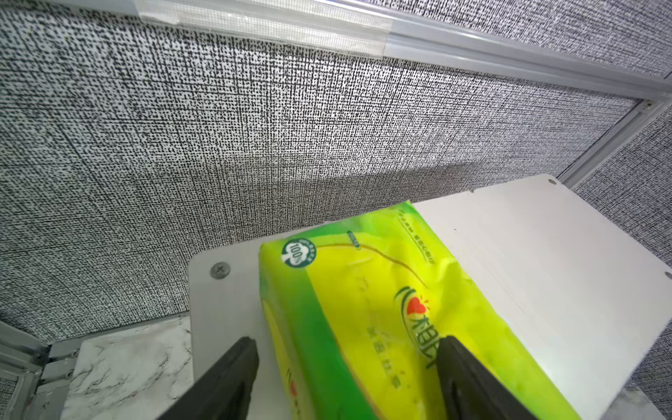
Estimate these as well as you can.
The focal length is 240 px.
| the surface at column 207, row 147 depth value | 286 millimeters |
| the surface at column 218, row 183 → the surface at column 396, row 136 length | 281 millimeters |
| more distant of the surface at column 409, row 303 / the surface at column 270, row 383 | the surface at column 270, row 383 |
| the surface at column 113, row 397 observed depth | 359 millimeters |
